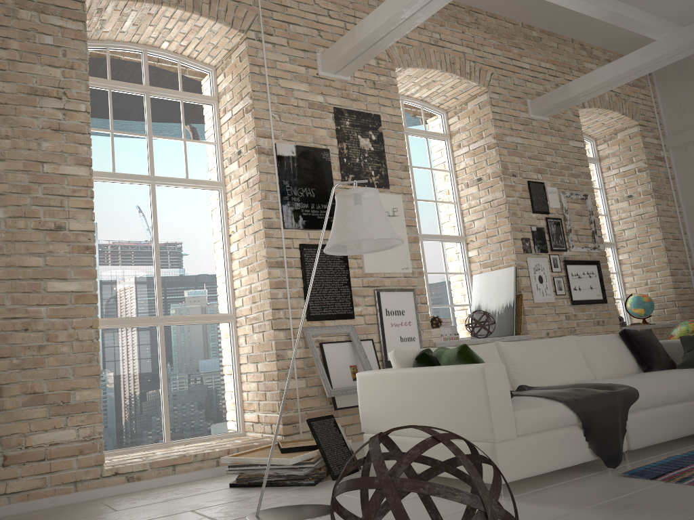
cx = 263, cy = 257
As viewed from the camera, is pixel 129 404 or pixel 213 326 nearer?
pixel 129 404

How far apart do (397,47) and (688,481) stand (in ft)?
15.9

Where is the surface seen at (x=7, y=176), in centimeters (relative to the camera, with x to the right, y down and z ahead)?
(-177, -56, 418)

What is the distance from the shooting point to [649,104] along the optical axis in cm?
896

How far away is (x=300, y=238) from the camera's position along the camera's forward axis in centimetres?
531

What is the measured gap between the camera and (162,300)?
5.30 metres

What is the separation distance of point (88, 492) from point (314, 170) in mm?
3230

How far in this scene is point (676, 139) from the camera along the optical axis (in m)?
8.83

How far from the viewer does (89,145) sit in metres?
4.51

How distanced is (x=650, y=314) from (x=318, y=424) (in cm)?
671

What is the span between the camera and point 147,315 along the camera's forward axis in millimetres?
5200

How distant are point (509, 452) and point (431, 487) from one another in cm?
173

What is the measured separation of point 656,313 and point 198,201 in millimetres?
6817

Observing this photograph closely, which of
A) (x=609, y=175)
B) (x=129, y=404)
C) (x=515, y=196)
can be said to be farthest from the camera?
(x=609, y=175)

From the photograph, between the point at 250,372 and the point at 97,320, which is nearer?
the point at 97,320

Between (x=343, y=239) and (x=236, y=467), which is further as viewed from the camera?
(x=236, y=467)

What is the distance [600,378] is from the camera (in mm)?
4770

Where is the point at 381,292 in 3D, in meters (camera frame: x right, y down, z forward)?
(1.10, 0.33, 5.64)

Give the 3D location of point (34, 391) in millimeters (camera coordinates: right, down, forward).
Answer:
(-1515, 886, 3990)

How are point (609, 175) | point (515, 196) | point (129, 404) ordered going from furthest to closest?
point (609, 175)
point (515, 196)
point (129, 404)

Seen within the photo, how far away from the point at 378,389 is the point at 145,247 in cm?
249

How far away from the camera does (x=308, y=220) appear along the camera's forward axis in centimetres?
536

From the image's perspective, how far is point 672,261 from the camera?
27.5 ft
